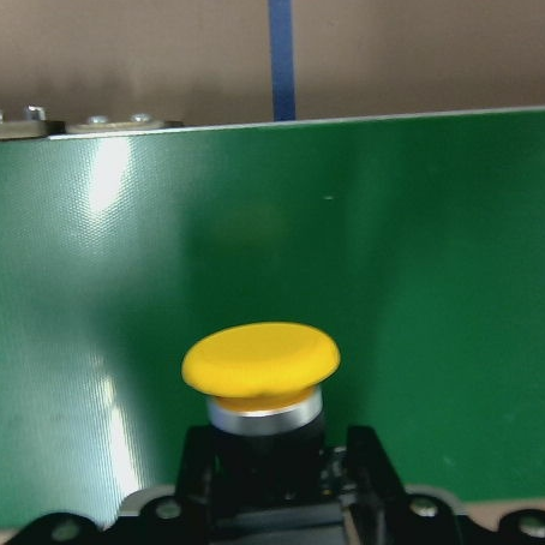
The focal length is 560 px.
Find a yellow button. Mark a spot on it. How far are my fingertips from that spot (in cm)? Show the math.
Where the fingertips would meet: pixel (288, 458), depth ≈ 16.0 cm
Yellow button: pixel (262, 361), depth ≈ 14.7 cm
Forward = object depth − fingertip depth = 14.7 − 16.0 = -1.3 cm
Right of the fingertips ≈ -0.8 cm
Down from the fingertips ≈ -3.0 cm
Total distance = √(forward² + right² + down²) = √((-1.3)² + (-0.8)² + (-3.0)²) = 3.4 cm
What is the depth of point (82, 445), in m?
0.215
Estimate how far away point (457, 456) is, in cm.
21.5
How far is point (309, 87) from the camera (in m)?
0.250
